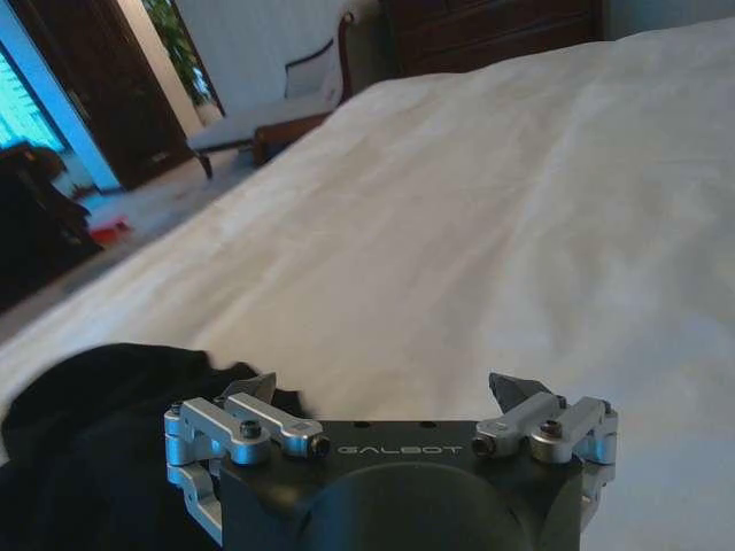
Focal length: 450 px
Input: Of the two, the crumpled black shirt at (92, 447) and the spot at pixel (221, 125), which is closest to the camera?
Output: the crumpled black shirt at (92, 447)
Input: Is the spot at pixel (516, 158) more remote from the camera than the spot at pixel (378, 177)? Write 1 for yes and 0 for no.
Output: 0
Input: Work out how far the spot at pixel (154, 262) is from the camera's viewpoint. Round it. Don't use digits.
Output: seventy-two centimetres
Input: How far from the camera would you say the spot at pixel (685, 216) is? Round it. Don't use digits.
Output: thirty-nine centimetres
Input: Not the pixel distance, the real one: how far is the spot at pixel (685, 216) from the crumpled black shirt at (92, 447)? Round it. Don't use digits.
Output: forty-nine centimetres
Input: The spot at pixel (70, 171) vs the spot at pixel (616, 175): is the first one farther from the camera? Write 1 for yes and 0 for no.
Output: 1
Input: In three-dimensional space, how far apart are the spot at pixel (221, 125) and the spot at pixel (378, 177)? Round it. Don't use digits.
Output: three hundred thirty-seven centimetres
